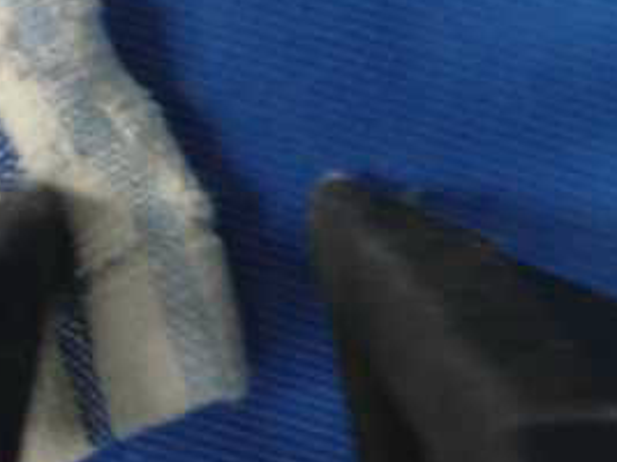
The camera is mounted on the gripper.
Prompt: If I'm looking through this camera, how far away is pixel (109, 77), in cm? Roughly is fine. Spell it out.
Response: sixteen centimetres

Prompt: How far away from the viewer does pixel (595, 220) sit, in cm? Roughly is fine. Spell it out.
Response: seventeen centimetres

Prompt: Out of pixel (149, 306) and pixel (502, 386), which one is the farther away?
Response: pixel (149, 306)

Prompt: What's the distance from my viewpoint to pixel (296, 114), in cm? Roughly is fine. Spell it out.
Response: seventeen centimetres

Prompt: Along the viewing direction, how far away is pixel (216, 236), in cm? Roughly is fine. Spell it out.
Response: seventeen centimetres

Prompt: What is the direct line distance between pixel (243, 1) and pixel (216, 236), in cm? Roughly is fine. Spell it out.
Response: three centimetres

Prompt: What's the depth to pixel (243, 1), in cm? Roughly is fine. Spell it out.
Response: seventeen centimetres

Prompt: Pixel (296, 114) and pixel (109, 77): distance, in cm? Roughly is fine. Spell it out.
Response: two centimetres

